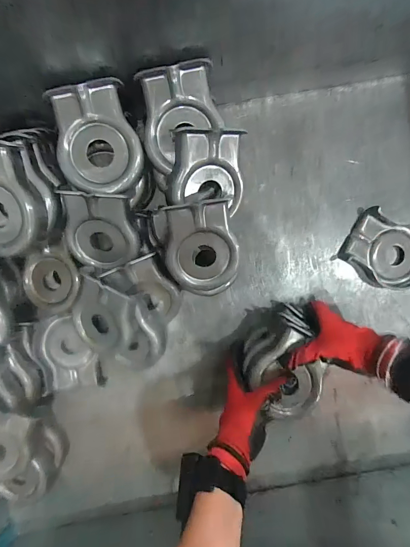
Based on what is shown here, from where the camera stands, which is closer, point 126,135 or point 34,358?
point 126,135

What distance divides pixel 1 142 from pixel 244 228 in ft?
1.060

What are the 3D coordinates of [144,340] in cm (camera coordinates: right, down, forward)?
(-9.0, 10.0, 45.2)

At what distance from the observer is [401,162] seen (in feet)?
1.549

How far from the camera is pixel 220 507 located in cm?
30.4

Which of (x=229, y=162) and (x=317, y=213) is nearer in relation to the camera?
(x=229, y=162)

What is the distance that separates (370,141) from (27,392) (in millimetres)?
640

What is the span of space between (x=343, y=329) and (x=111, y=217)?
32.6 centimetres

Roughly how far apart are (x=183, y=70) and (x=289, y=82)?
0.659 ft

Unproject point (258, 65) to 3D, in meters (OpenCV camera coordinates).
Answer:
(0.080, -0.309, 0.450)

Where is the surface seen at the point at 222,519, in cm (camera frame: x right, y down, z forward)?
(1.7, 24.0, 29.6)

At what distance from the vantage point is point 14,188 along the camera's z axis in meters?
0.337

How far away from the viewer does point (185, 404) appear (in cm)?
49.2

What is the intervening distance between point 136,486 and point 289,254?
0.459 metres

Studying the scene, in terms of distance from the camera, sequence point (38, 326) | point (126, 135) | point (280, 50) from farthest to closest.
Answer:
point (38, 326) → point (280, 50) → point (126, 135)

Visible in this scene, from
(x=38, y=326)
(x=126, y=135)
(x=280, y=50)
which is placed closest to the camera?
(x=126, y=135)

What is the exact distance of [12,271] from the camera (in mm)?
451

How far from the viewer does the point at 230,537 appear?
0.296 meters

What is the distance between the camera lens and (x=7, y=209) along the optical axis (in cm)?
35.5

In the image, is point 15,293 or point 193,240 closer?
point 193,240

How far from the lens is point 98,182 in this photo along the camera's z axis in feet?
1.215

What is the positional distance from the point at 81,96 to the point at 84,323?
291mm

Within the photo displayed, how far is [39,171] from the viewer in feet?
1.208
